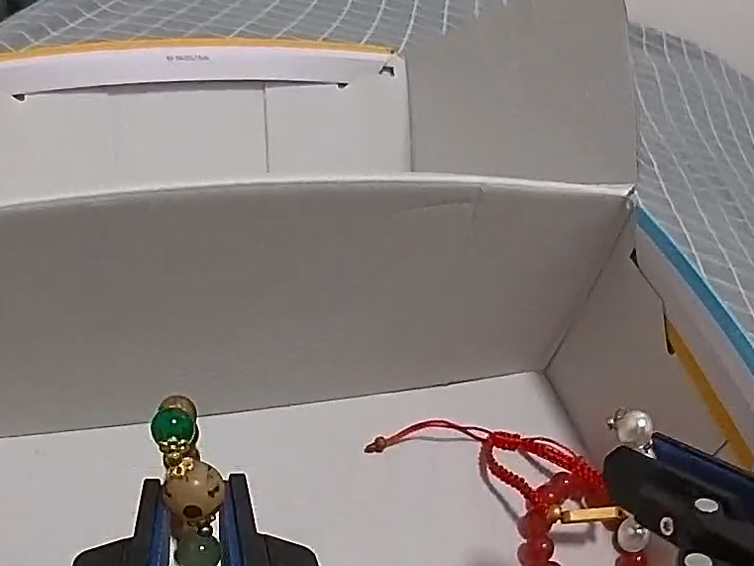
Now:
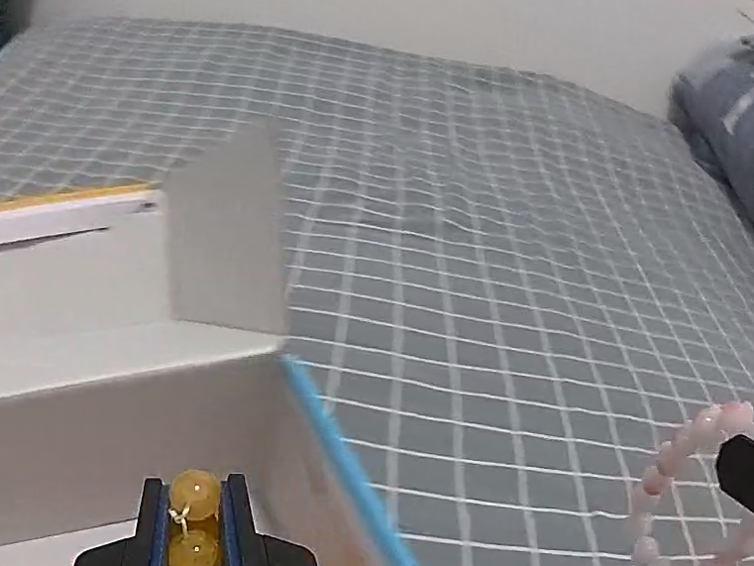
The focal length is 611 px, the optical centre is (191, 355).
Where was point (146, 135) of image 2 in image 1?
[321, 31]
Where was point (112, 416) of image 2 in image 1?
[475, 237]
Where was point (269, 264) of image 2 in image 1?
[610, 109]
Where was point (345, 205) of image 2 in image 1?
hidden
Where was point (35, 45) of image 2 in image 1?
out of view
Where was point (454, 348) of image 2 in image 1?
hidden
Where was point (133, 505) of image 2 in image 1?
[434, 368]
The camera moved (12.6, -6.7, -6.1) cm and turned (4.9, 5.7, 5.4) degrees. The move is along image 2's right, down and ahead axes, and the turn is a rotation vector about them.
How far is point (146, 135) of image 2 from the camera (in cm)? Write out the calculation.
In image 1: (321, 31)
Lens distortion: too large to triangulate
Estimated depth ~ 83.2 cm
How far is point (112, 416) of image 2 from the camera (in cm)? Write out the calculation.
In image 1: (475, 237)
Lens distortion: too large to triangulate
Estimated depth ~ 29.8 cm
